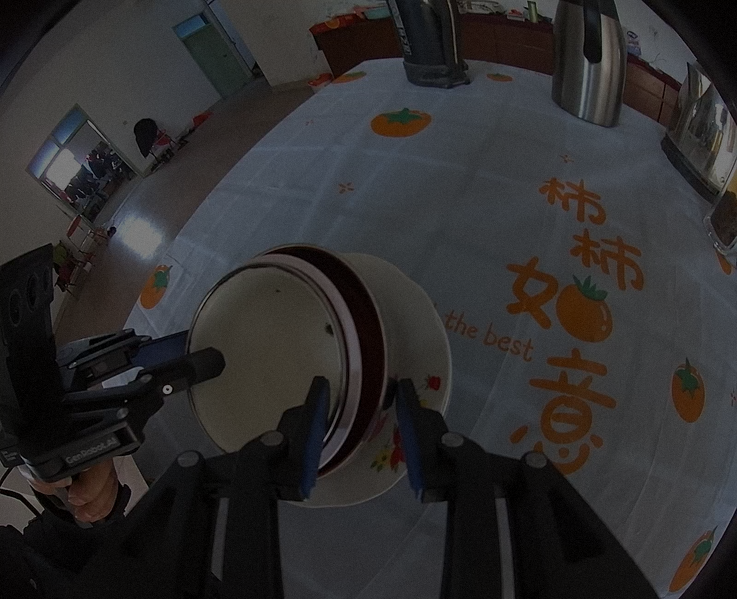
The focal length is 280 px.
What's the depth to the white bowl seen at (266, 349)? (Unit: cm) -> 16 centimeters
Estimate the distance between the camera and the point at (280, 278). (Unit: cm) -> 15 centimeters
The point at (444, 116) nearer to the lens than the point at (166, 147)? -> yep
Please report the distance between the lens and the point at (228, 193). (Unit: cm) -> 39 centimeters
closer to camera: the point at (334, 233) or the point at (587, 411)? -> the point at (587, 411)
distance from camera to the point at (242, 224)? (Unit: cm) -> 34 centimeters
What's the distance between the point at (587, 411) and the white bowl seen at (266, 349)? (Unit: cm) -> 23 centimeters
